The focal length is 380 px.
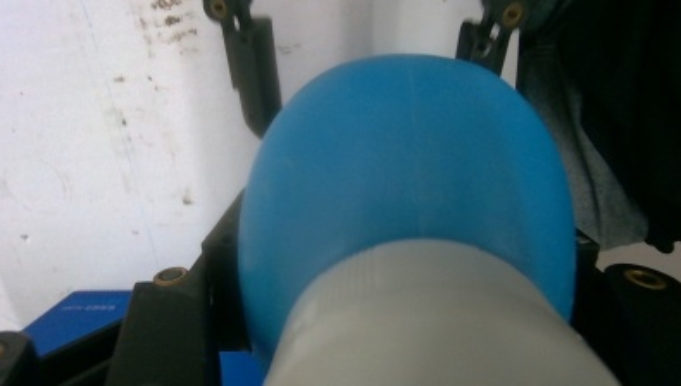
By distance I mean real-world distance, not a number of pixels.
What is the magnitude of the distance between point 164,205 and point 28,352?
0.855ft

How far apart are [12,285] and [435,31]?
42.5 cm

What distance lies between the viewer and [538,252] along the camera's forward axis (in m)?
0.07

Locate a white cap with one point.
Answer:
[437, 331]

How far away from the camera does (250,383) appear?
0.804 feet

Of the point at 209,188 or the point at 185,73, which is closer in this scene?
the point at 185,73

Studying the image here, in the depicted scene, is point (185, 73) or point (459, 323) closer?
point (459, 323)

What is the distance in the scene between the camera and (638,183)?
0.34 m

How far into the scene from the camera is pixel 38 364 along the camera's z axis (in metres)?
0.07

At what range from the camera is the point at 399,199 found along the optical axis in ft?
0.24

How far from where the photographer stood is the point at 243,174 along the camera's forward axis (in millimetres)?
296

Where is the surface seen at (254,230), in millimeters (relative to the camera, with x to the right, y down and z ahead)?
(-19, 8, 82)

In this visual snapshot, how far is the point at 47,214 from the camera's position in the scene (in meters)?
0.32

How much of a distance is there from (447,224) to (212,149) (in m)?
0.25

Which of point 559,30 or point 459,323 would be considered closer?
point 459,323

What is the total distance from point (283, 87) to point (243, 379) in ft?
0.67

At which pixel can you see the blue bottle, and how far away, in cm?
[411,178], 7.3 cm

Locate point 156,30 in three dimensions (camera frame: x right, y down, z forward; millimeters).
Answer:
(-130, -114, 263)

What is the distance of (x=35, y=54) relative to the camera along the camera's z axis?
27.3cm
